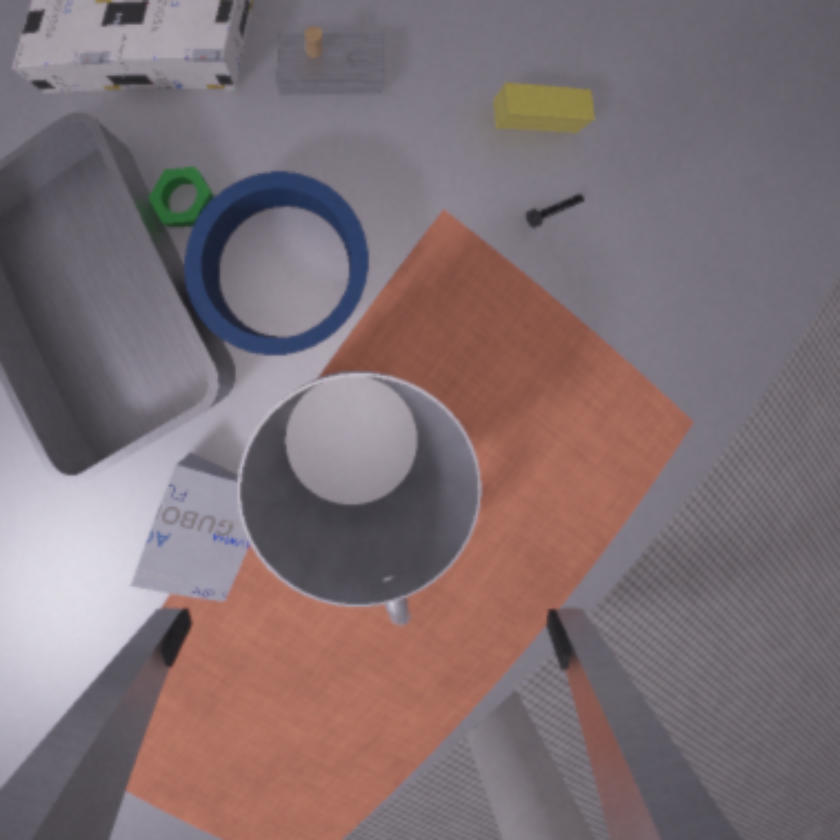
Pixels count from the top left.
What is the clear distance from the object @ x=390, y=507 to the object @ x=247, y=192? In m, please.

around 0.016 meters

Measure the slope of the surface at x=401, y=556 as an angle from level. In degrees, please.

around 86 degrees

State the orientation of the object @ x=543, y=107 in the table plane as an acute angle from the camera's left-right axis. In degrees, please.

around 3 degrees

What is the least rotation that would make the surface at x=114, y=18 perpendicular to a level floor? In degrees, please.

around 90 degrees

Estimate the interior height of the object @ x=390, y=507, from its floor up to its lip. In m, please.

around 0.113 meters

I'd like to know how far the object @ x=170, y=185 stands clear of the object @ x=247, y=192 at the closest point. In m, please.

around 0.011 meters

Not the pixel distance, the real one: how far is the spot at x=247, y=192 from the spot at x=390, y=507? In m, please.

around 0.187 meters

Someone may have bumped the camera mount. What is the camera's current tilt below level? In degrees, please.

around 78 degrees

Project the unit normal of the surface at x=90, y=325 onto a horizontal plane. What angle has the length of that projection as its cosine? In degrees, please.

around 90 degrees

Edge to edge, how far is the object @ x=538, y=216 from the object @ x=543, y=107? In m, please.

around 0.042 meters

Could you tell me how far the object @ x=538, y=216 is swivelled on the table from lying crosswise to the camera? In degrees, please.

around 26 degrees

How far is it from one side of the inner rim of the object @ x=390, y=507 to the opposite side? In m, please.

around 0.095 meters

